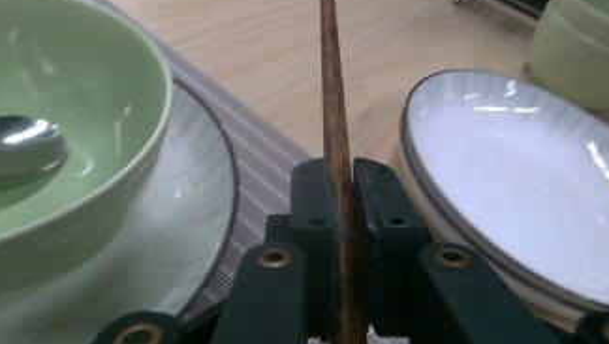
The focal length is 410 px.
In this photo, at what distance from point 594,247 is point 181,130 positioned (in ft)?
0.802

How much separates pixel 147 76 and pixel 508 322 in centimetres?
14.2

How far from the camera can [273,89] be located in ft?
0.921

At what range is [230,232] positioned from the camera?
6.10 inches

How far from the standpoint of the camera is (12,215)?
0.169 m

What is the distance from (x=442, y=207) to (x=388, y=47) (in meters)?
0.217

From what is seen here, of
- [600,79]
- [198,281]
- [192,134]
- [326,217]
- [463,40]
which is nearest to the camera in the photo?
[326,217]

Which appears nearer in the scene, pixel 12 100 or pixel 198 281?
pixel 198 281

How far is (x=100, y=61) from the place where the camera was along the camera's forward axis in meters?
0.165

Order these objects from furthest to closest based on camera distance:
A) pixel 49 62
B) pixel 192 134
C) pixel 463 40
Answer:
1. pixel 463 40
2. pixel 192 134
3. pixel 49 62

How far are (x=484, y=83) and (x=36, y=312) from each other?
0.951 ft

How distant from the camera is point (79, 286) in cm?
15.3

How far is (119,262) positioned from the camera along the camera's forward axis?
163 mm

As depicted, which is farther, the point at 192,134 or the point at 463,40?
the point at 463,40

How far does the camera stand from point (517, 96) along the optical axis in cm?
29.4

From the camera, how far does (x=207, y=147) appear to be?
0.192m

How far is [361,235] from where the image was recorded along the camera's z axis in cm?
8.5

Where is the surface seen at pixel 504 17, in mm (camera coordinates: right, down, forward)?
(250, -193, 506)

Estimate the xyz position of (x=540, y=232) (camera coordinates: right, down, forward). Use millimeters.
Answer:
(139, 36, 241)

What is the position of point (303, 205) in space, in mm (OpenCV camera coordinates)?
(0, 7, 85)

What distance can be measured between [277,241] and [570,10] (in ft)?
1.222

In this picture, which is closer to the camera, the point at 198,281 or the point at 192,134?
the point at 198,281

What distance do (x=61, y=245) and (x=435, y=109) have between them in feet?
0.745
